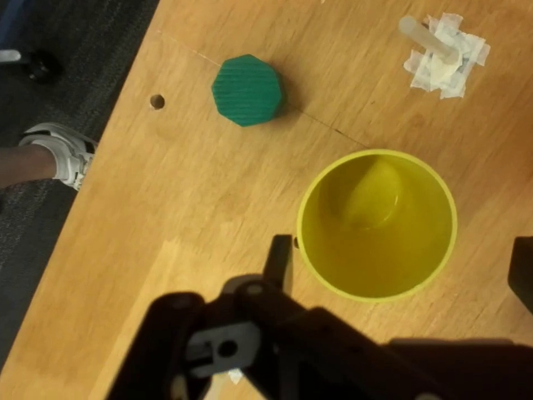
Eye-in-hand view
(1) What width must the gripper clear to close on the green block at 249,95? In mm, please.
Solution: Something like 38 millimetres.
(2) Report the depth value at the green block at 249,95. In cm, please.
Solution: Around 22.6 centimetres.
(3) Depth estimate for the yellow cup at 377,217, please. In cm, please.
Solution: Somewhere near 28.1 centimetres.
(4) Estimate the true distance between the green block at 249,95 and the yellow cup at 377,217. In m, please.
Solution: I get 0.118 metres.
